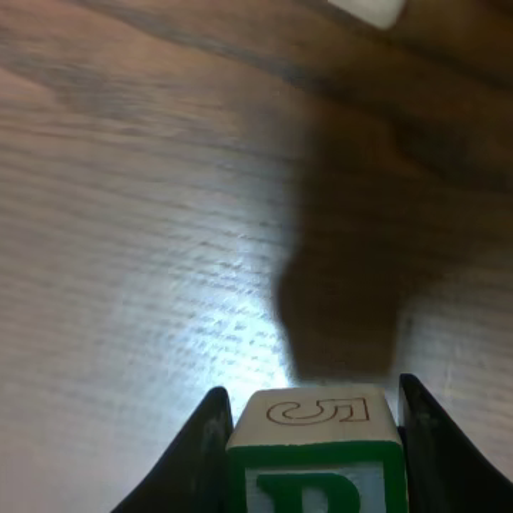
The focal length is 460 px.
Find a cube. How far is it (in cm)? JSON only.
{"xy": [312, 448], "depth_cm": 7.1}
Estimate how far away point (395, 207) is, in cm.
10.8
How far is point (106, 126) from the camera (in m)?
0.11
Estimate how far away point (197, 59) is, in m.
0.10
